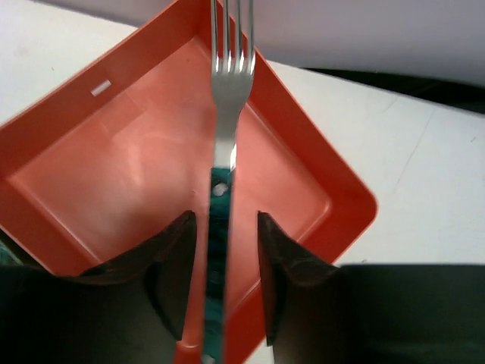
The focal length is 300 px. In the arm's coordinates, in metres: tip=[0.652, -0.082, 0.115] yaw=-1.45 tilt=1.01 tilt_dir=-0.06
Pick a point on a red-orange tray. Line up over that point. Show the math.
Red-orange tray: pixel (100, 170)
Going straight down, the gripper lands at: (226, 218)
Offset right in the picture ≈ -0.075 m
Offset up in the picture ≈ 0.034 m
Picture right, in the arm's axes = (cos(yaw), sin(yaw)) = (cos(-1.45), sin(-1.45)) = (0.121, -0.993)
Picture up, in the arm's axes = (-sin(yaw), cos(yaw)) = (0.993, 0.121)
Move = offset right × picture right + offset up × picture up = -0.075 × (0.121, -0.993) + 0.034 × (0.993, 0.121) = (0.025, 0.079) m
New position = tip + move = (0.652, -0.082) + (0.025, 0.079) = (0.677, -0.003) m
Length of the move = √(0.025² + 0.079²) = 0.083 m
Lined up already (within 0.02 m)? 0.083 ≥ 0.02, so no
